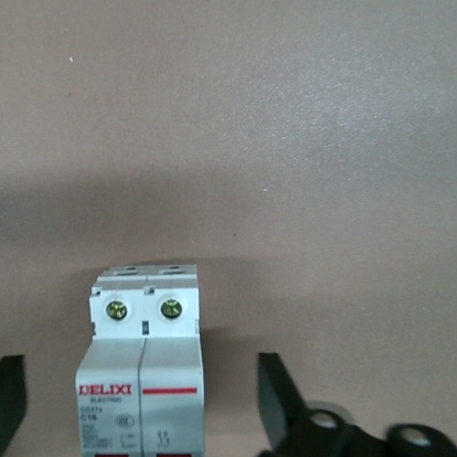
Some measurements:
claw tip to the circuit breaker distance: 39 millimetres
